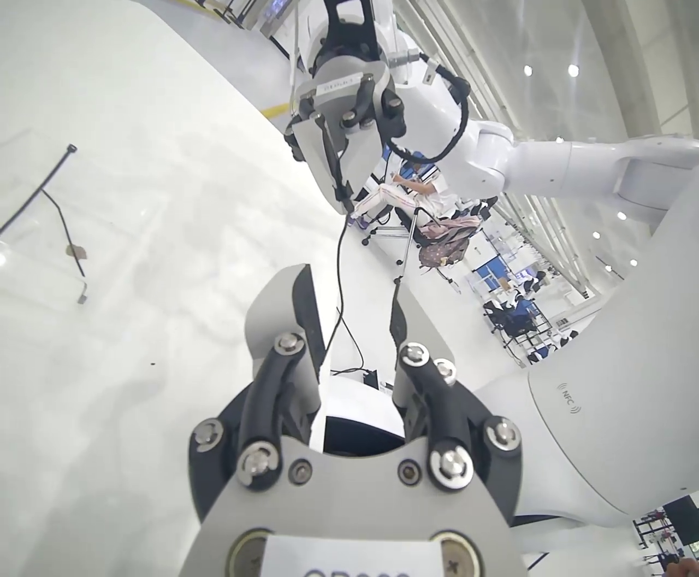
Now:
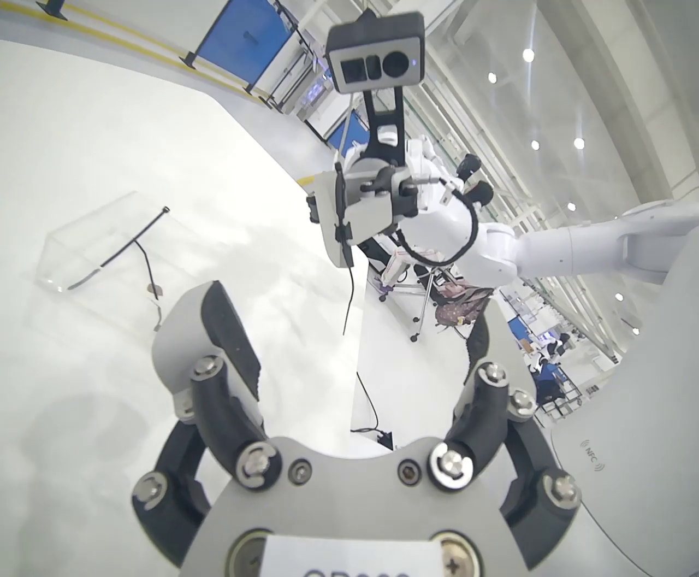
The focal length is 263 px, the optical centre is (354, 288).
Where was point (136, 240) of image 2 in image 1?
[44, 190]
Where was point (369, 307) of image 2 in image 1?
[352, 250]
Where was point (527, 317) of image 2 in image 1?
[507, 256]
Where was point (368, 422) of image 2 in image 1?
[353, 362]
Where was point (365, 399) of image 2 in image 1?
[349, 340]
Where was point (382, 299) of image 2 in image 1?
[365, 243]
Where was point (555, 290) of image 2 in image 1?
[536, 229]
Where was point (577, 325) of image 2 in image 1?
[553, 263]
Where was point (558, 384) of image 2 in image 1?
[531, 318]
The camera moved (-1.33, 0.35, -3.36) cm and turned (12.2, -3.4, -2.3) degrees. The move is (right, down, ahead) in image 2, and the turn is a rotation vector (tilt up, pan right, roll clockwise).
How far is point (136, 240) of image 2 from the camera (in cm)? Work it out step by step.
Same point in image 1: (44, 190)
Lens distortion: too large to triangulate
Depth by eye: about 23.4 cm
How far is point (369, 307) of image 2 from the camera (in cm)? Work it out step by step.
Same point in image 1: (352, 250)
Lens distortion: small
Without the rotation = (352, 250) rotated by (-12.2, 3.4, 2.3) degrees = (368, 307)
Shift in x = 368 - 369 = -1 px, too small to triangulate
Depth by eye: about 224.6 cm
